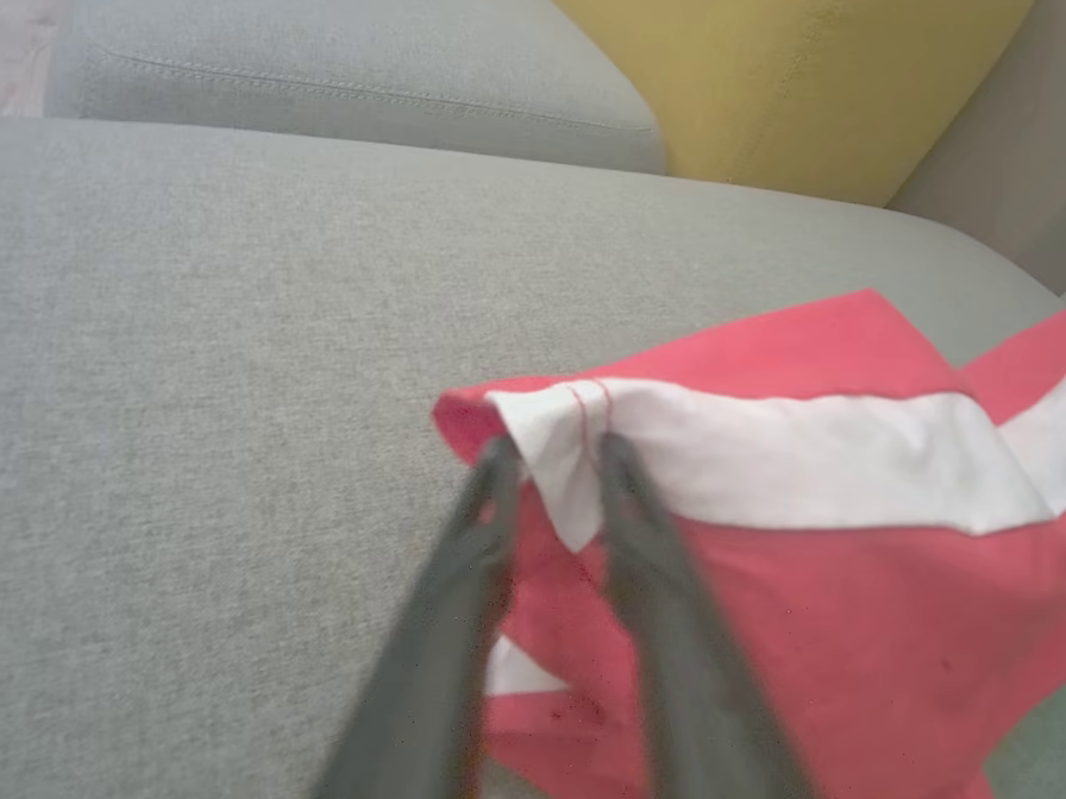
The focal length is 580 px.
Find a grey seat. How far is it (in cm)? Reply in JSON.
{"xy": [367, 44], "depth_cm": 48.4}
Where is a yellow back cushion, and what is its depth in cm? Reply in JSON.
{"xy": [806, 56], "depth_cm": 56.0}
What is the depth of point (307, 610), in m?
0.15
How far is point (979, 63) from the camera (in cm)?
62.4
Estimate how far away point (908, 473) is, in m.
0.13
